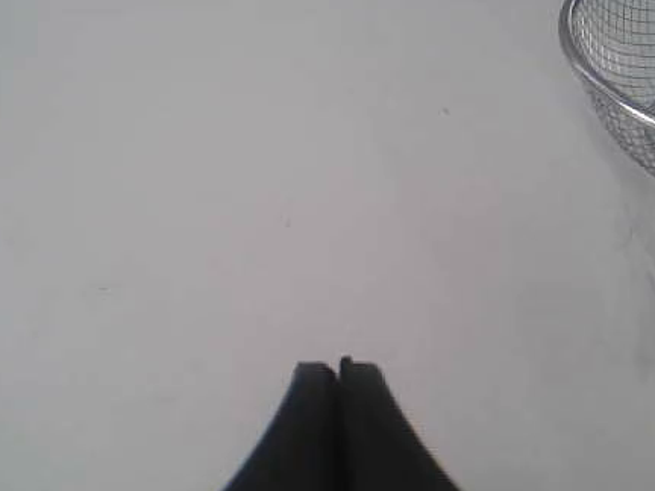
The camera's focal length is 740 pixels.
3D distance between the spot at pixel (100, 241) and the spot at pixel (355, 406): 28.3 cm
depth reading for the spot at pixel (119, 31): 52.5 cm
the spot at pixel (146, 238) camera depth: 35.8 cm
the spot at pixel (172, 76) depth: 47.5 cm
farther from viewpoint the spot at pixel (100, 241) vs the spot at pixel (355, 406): The spot at pixel (100, 241)
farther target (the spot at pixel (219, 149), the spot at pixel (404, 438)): The spot at pixel (219, 149)
